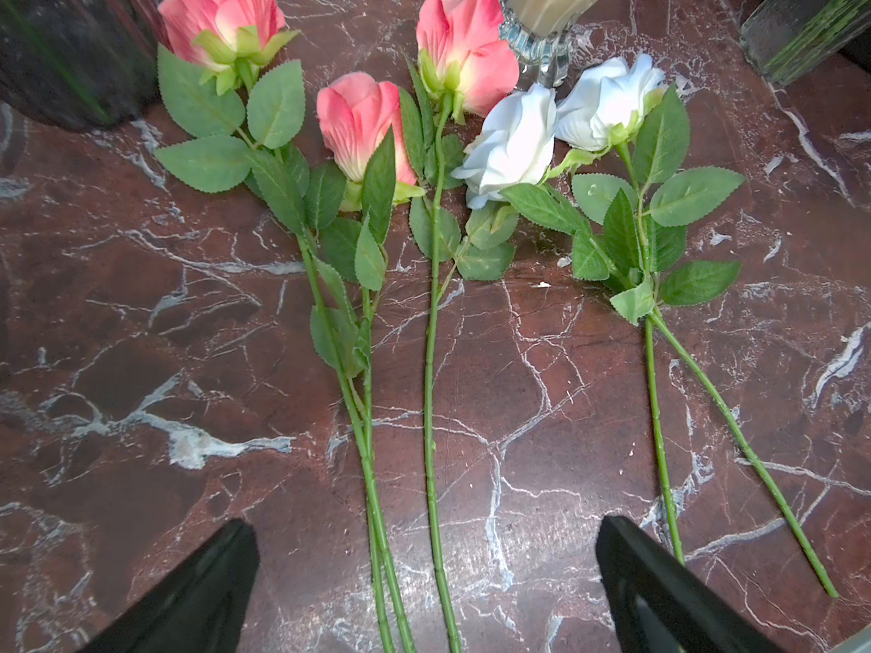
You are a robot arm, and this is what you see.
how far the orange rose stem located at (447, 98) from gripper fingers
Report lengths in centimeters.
26.3 cm
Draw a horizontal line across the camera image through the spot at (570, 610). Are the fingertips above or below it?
above
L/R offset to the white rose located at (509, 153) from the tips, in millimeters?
right: 50 mm
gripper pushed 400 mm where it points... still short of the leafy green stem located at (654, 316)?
no
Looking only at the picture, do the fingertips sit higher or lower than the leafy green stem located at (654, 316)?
lower
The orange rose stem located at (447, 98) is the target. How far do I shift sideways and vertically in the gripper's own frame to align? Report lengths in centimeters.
right: 1.5 cm / up: 10.5 cm
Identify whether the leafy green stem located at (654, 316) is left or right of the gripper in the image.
right
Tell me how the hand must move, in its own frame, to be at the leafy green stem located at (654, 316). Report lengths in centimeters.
right: 17.5 cm / down: 3.4 cm / forward: 19.1 cm
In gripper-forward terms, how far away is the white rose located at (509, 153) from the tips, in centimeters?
18.0 cm
